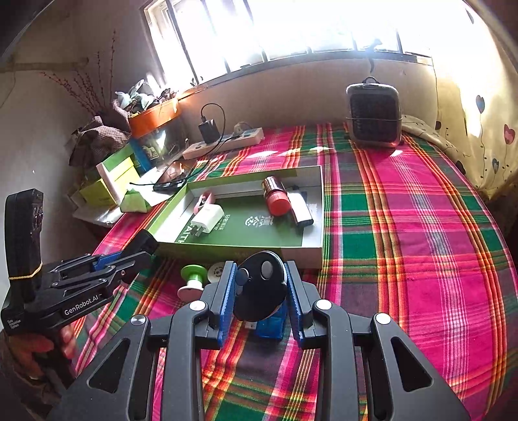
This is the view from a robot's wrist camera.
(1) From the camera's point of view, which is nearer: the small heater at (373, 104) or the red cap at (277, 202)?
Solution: the red cap
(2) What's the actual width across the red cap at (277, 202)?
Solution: approx. 2.8cm
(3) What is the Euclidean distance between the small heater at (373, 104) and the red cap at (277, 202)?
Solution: approx. 28.0cm
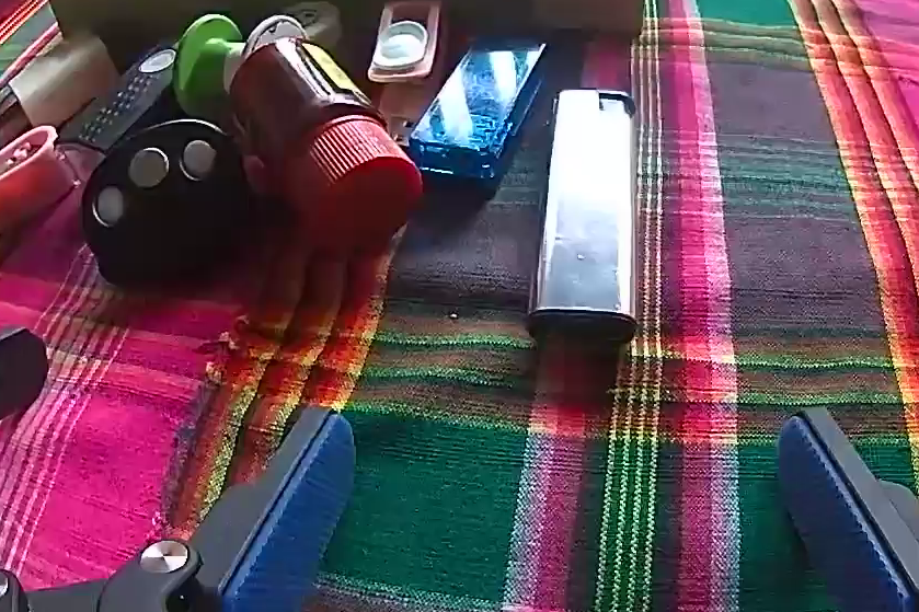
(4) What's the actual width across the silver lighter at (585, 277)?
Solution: approx. 2.0cm
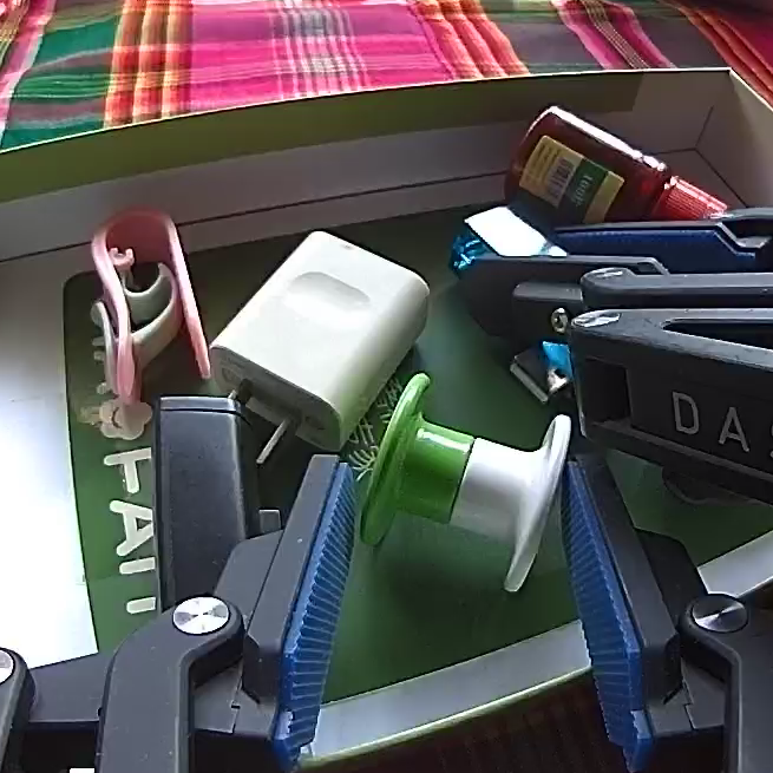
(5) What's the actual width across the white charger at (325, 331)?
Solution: approx. 3.4cm
